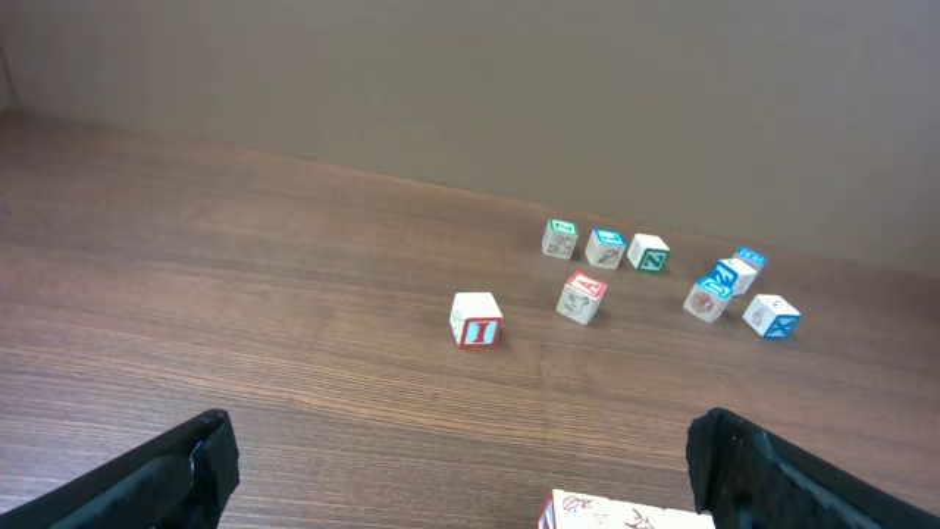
Input: Is the green-faced cube @ (648, 254) too big across to fit between gripper fingers set to 30 mm? Reply YES or NO.
Output: YES
Input: Is the width of the cream cube @ (582, 294) under 60 mm? Reply YES or NO.
Output: YES
Input: Going by the image alone, is the red-numbered cube @ (475, 313) on the right or the left of the green-faced cube @ (648, 254)?
Output: left
